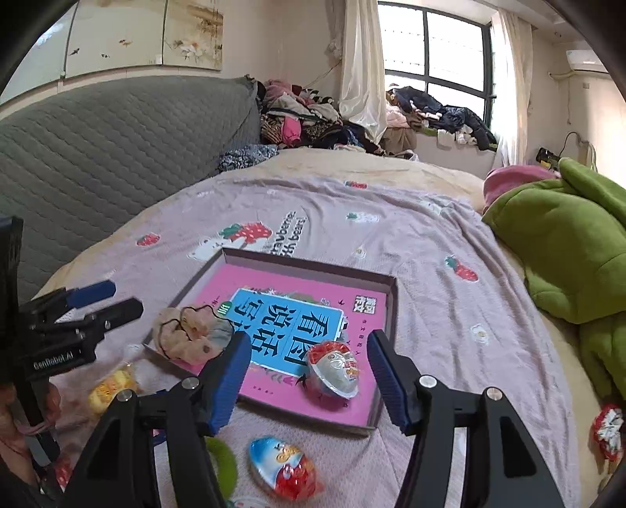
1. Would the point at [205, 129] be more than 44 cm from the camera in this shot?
yes
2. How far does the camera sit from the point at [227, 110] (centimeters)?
The camera is 108.9 cm from the point at [227, 110].
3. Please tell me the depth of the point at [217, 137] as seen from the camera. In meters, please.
About 1.053 m from the camera.
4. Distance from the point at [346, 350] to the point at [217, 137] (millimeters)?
Somewhere around 1260 mm.
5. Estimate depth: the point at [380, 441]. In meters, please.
Roughly 0.191 m from the viewpoint.
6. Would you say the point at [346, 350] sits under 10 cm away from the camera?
no
